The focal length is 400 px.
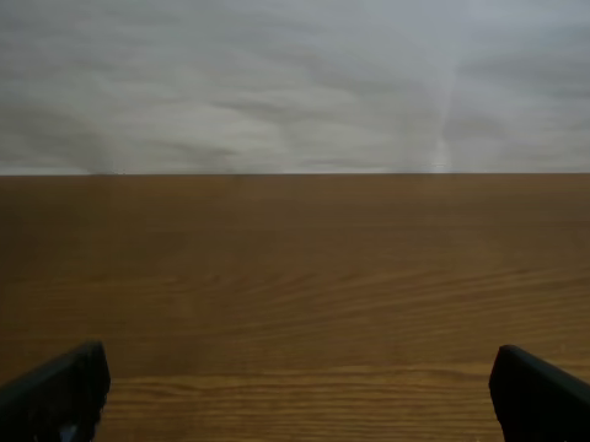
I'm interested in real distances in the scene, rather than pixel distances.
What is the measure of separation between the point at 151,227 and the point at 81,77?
0.26 metres

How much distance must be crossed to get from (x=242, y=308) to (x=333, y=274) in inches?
4.04

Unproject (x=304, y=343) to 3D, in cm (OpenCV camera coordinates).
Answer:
(0.8, 10.2, 33.3)

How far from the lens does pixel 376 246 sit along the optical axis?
461mm

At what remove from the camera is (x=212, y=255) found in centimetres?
44.2

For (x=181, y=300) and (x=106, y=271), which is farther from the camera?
(x=106, y=271)

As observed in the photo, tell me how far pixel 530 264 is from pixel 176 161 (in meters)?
0.51

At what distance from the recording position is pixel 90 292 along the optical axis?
0.39 metres

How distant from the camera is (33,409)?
0.07 metres

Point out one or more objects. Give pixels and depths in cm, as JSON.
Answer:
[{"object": "pale wall", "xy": [304, 74], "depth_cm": 57.4}]

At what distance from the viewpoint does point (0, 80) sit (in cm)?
56.3

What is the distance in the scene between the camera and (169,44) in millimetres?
549

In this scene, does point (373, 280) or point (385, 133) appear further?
point (385, 133)

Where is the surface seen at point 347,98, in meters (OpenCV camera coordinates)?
(0.078, -0.182, 0.594)

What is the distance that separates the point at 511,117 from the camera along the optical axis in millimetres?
616

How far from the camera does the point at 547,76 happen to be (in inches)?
23.11

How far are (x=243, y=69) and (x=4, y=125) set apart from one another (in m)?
0.37
